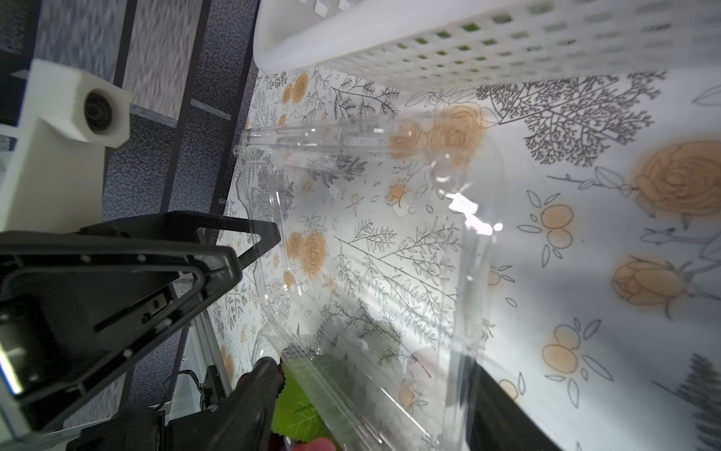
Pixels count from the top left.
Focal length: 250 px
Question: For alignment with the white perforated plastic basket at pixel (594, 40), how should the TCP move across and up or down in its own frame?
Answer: 7.6 cm to the right / 10.2 cm up.

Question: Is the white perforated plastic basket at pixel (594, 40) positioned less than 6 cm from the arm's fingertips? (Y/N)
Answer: N.

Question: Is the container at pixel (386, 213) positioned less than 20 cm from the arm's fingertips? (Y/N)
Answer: Y.

